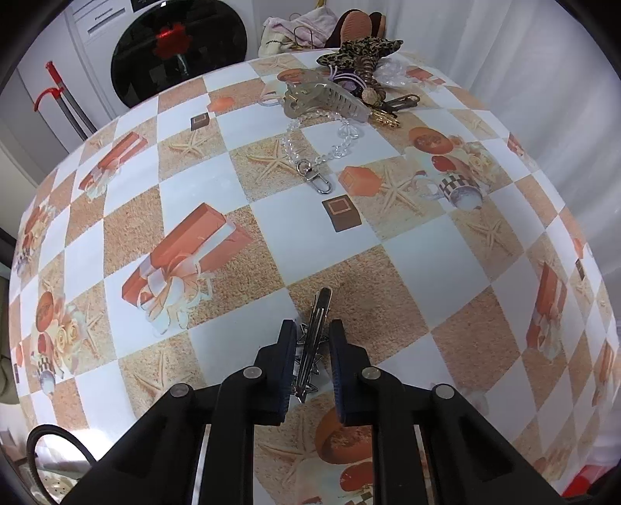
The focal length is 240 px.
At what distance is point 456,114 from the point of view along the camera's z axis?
22.1 centimetres

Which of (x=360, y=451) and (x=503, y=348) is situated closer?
(x=360, y=451)

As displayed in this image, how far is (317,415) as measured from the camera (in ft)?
0.37

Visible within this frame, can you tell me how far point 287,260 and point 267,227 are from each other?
0.088 ft

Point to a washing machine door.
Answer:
(179, 51)

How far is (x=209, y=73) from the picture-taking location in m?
0.23

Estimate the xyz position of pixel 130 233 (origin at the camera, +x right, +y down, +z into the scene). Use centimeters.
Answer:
(-14.3, -2.5, 14.7)

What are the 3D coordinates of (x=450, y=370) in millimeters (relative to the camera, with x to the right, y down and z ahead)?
(85, 65, 121)

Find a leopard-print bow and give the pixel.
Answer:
(358, 49)

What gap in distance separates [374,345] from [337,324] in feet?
0.10

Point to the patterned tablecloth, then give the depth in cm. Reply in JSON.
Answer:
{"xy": [349, 264], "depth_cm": 14.3}

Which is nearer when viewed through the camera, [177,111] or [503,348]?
[503,348]

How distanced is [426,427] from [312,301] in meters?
0.09

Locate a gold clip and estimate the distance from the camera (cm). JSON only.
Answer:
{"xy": [384, 116], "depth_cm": 19.6}

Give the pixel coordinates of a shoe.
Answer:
(349, 23)

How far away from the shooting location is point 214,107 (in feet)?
0.65

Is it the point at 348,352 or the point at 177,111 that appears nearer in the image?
the point at 348,352

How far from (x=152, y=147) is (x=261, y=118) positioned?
0.12m

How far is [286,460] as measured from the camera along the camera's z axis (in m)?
0.10

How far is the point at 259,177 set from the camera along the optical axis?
6.51 inches

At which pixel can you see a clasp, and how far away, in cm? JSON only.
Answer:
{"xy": [309, 173], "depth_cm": 16.7}

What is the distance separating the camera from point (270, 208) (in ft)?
0.51

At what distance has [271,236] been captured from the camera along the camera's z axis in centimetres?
14.8
